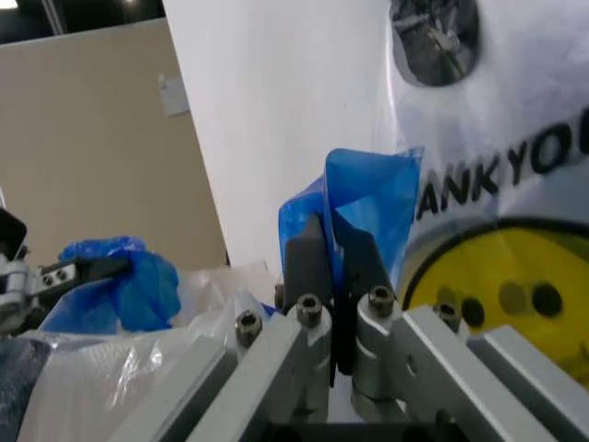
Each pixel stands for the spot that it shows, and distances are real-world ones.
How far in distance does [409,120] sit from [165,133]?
2186 mm

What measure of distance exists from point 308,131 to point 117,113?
2.084m

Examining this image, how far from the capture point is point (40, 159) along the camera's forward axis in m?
1.853

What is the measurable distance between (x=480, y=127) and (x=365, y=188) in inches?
3.91

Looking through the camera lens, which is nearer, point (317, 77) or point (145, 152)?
point (317, 77)

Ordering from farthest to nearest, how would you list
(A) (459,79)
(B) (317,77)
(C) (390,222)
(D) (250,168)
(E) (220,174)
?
(E) (220,174), (D) (250,168), (B) (317,77), (A) (459,79), (C) (390,222)

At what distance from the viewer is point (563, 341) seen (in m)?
0.160

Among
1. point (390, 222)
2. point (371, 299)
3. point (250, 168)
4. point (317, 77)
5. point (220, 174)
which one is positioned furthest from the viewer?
point (220, 174)

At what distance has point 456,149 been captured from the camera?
0.648 feet

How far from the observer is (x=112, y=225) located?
198.5cm

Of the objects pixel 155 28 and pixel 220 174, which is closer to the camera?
pixel 220 174

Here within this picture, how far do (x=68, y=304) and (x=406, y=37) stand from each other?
278 mm

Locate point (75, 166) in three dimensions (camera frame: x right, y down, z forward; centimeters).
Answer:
(-142.0, -28.3, 191.8)

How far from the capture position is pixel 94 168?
6.422ft

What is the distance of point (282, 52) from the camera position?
1.360ft

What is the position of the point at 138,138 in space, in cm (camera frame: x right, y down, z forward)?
(-107.4, -44.6, 205.9)

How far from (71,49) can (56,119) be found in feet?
1.203

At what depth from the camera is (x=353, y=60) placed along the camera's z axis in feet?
0.998

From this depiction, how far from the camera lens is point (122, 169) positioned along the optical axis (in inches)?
79.42

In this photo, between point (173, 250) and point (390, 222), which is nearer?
point (390, 222)

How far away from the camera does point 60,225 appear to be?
187.6 cm

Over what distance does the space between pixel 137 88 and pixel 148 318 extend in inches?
87.59

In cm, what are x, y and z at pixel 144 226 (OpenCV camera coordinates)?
(-103.1, 1.0, 205.4)
